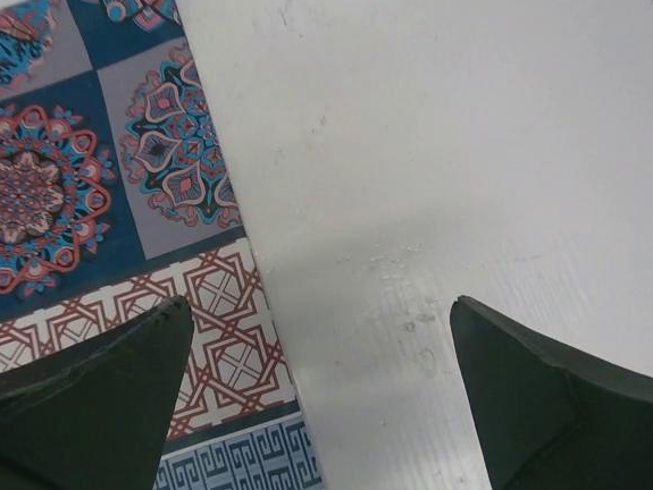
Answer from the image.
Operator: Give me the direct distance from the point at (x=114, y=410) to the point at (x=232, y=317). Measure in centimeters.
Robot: 12.7
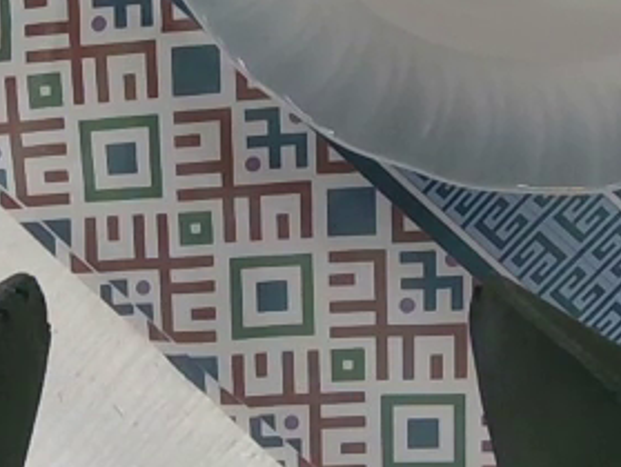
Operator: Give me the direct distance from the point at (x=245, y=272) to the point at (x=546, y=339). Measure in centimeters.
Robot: 15.7
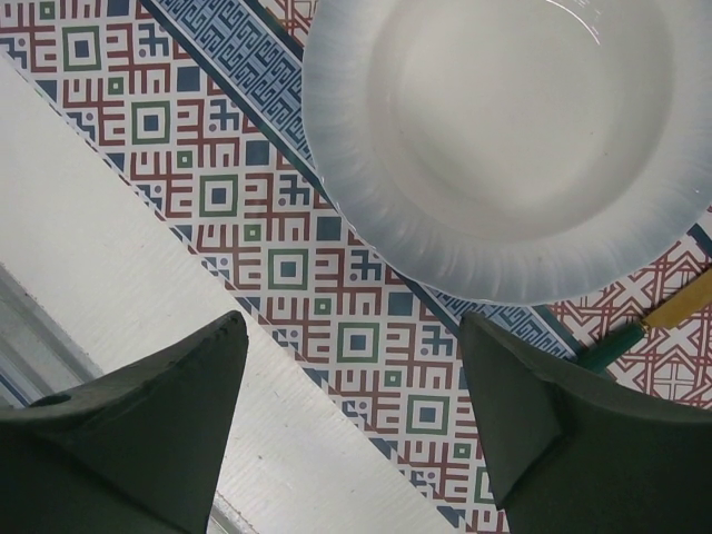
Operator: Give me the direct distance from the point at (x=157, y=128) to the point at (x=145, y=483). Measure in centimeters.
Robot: 23.8
